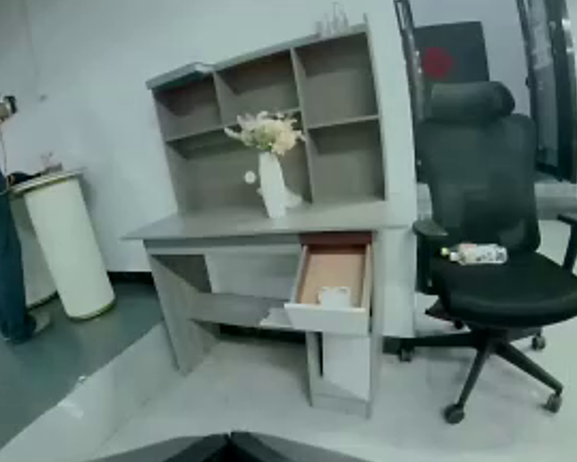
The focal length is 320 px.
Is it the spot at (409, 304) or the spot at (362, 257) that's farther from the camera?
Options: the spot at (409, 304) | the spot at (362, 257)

the spot at (409, 304)

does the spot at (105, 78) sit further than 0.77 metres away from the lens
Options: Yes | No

Yes

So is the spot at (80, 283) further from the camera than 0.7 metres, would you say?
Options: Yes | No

Yes

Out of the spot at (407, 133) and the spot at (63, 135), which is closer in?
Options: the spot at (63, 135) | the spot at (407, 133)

the spot at (407, 133)

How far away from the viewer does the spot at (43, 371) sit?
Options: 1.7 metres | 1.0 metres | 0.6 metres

1.0 metres

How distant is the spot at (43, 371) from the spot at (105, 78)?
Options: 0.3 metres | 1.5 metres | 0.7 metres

1.5 metres

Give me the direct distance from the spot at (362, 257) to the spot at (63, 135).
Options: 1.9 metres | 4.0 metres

1.9 metres

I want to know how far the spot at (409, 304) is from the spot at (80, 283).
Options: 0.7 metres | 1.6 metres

1.6 metres

